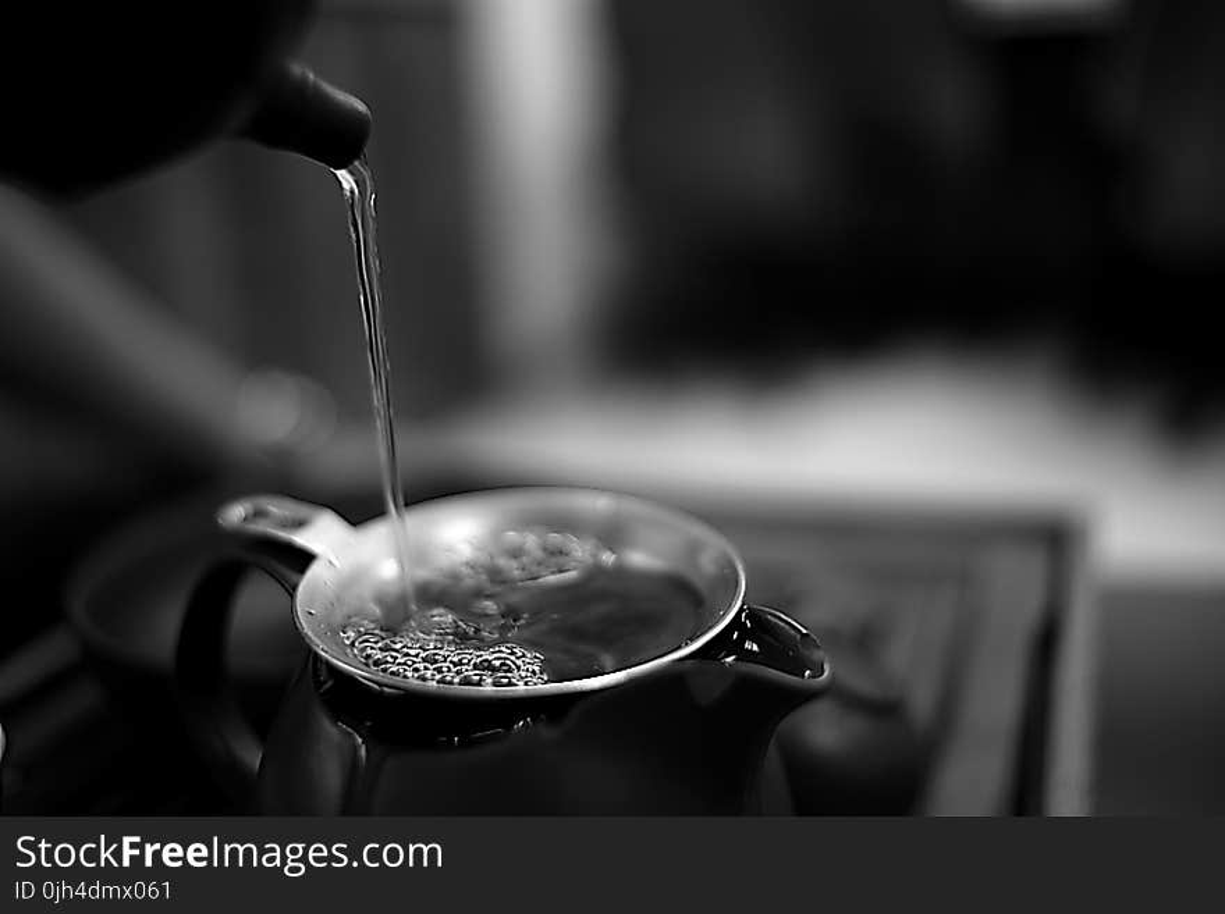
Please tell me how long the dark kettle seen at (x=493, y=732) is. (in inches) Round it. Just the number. 5
